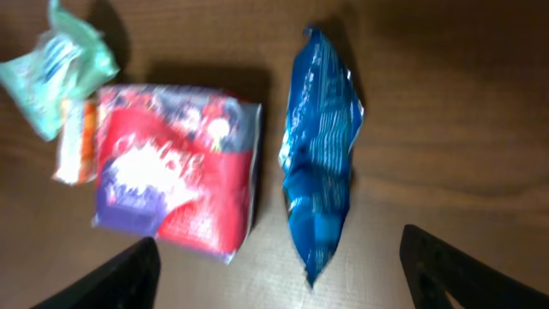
Tracing a straight line with your finger from the red-and-purple package at column 177, row 132 toward the purple-blue Carefree package at column 324, row 115, do you move right or left?
Answer:
Right.
If you reflected this image in a mirror held along its side edge, would the reflection show the purple-blue Carefree package at column 324, row 115 to the right or left of the red-and-purple package at column 177, row 132?
Answer:
Left.
Should someone who says the green packet at column 69, row 65 appears left of the gripper in the wrist camera view be corrected?
Answer:
No.
